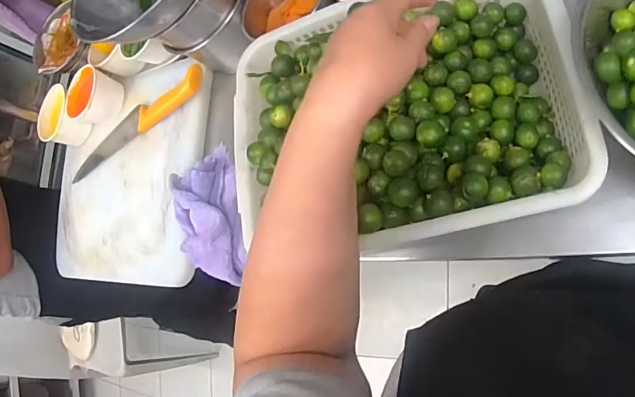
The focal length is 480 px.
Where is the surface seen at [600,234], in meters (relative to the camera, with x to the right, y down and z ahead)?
(0.273, 0.035, 0.407)

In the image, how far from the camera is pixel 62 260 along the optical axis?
833 mm

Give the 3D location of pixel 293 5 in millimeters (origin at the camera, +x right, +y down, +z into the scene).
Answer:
(-41, -252, 599)

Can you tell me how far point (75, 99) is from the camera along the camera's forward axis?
761mm

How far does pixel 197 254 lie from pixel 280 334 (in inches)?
12.87

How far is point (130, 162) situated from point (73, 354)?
1048 millimetres

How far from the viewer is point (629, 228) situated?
0.391 meters

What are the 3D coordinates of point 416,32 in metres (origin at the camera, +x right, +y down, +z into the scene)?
(0.070, -0.124, 0.335)

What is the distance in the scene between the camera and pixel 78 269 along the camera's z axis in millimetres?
776

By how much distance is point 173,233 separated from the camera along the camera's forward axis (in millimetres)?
666

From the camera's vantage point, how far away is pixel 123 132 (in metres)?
0.777

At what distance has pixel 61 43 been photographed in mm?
822

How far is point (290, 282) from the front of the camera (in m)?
0.328

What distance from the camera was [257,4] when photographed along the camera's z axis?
60.7 cm
